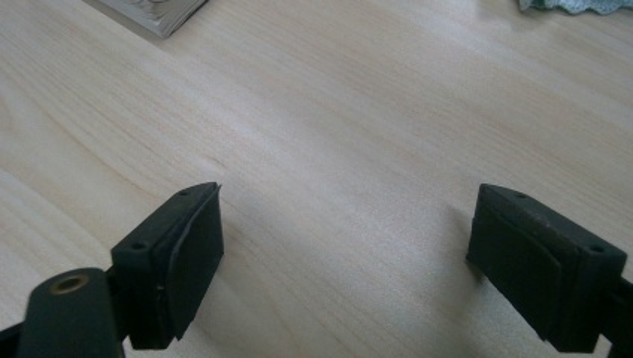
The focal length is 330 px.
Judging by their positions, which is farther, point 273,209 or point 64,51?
point 64,51

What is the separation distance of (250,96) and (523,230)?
9.7 centimetres

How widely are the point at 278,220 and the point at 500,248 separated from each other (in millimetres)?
64

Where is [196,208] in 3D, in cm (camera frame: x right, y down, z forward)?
(-2.8, 0.7, 7.5)

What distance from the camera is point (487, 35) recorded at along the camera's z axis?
0.437 ft

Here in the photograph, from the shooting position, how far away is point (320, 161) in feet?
0.373

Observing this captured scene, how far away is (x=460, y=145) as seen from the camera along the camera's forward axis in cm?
11.6

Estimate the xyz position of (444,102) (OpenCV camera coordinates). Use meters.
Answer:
(0.048, -0.029, 0.122)

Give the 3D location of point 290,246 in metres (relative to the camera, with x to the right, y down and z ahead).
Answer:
(-0.008, 0.022, 0.104)

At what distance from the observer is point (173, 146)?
0.115 meters

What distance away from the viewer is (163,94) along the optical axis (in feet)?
0.402

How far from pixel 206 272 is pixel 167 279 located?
1.7 cm

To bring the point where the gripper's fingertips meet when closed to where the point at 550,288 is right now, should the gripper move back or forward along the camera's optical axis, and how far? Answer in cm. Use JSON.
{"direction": "back", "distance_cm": 5.0}

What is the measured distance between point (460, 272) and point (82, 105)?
0.146 metres

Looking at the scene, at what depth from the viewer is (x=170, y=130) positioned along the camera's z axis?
11.7cm

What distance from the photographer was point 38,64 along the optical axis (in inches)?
5.04

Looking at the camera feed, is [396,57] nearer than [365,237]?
No

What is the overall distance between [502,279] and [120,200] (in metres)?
0.115

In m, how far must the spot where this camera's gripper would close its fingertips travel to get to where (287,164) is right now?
0.022

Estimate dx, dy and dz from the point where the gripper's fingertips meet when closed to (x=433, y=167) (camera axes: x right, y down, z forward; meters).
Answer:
(0.032, -0.010, 0.000)

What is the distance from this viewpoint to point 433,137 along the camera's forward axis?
0.117 m

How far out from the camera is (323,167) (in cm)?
11.3

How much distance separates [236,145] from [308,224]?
0.038 m

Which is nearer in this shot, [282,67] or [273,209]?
[273,209]

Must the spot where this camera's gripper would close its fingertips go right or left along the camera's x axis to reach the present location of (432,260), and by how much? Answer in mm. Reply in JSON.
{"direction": "right", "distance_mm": 28}
